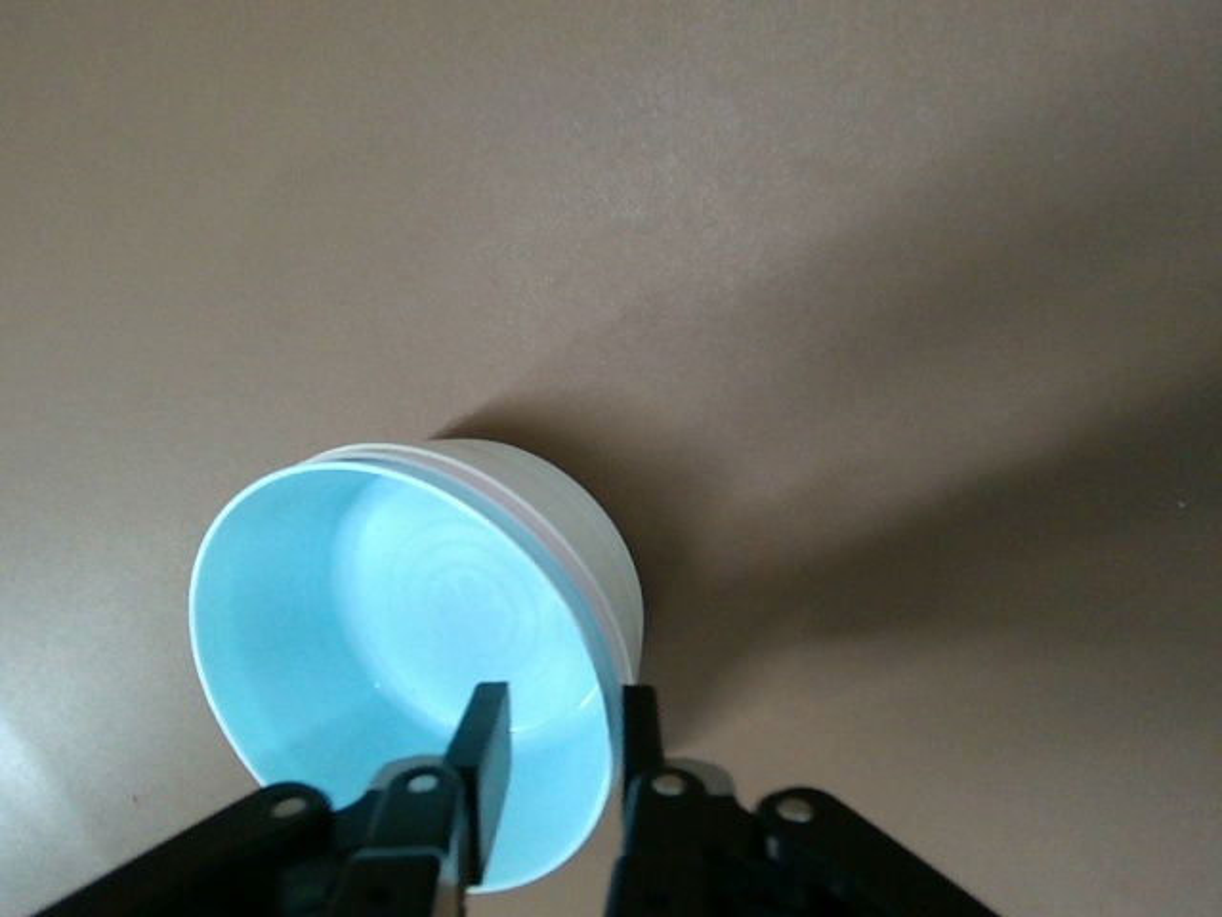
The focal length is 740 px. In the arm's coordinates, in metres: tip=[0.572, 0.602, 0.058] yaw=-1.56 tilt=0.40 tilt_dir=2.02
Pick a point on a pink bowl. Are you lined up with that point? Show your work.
Pink bowl: at (598, 595)
Spot straight below the gripper: (648, 612)
Error right in the picture ~ 0.003 m
Error up in the picture ~ 0.029 m
Picture right, in the arm's axes = (cos(yaw), sin(yaw)) = (cos(-1.56), sin(-1.56)) = (0.011, -1.000)
Picture up, in the arm's axes = (-sin(yaw), cos(yaw)) = (1.000, 0.011)
Move = error right * picture right + error up * picture up = 0.003 * (0.011, -1.000) + 0.029 * (1.000, 0.011) = (0.029, -0.003) m
New position = tip + move = (0.572, 0.602) + (0.029, -0.003) = (0.601, 0.599) m
Length of the move = sqrt(0.029**2 + (-0.003)**2) = 0.029 m
Lined up (within 0.02 m)? 0.029 >= 0.02, so no
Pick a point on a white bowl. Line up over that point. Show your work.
White bowl: at (560, 503)
Spot straight below the gripper: (648, 612)
Error right in the picture ~ -0.015 m
Error up in the picture ~ 0.042 m
Picture right, in the arm's axes = (cos(yaw), sin(yaw)) = (cos(-1.56), sin(-1.56)) = (0.011, -1.000)
Picture up, in the arm's axes = (-sin(yaw), cos(yaw)) = (1.000, 0.011)
Move = error right * picture right + error up * picture up = -0.015 * (0.011, -1.000) + 0.042 * (1.000, 0.011) = (0.042, 0.015) m
New position = tip + move = (0.572, 0.602) + (0.042, 0.015) = (0.614, 0.617) m
Length of the move = sqrt(0.042**2 + 0.015**2) = 0.045 m
Lined up before the move (within 0.02 m)? 0.045 >= 0.02, so no
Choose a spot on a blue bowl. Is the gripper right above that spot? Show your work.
Blue bowl: at (382, 629)
Spot straight below the gripper: (648, 612)
Error right in the picture ~ -0.078 m
Error up in the picture ~ -0.007 m
Picture right, in the arm's axes = (cos(yaw), sin(yaw)) = (cos(-1.56), sin(-1.56)) = (0.011, -1.000)
Picture up, in the arm's axes = (-sin(yaw), cos(yaw)) = (1.000, 0.011)
Move = error right * picture right + error up * picture up = -0.078 * (0.011, -1.000) + (-0.007) * (1.000, 0.011) = (-0.008, 0.078) m
New position = tip + move = (0.572, 0.602) + (-0.008, 0.078) = (0.564, 0.680) m
Length of the move = sqrt((-0.008)**2 + 0.078**2) = 0.078 m
Lined up (within 0.02 m)? 0.078 >= 0.02, so no
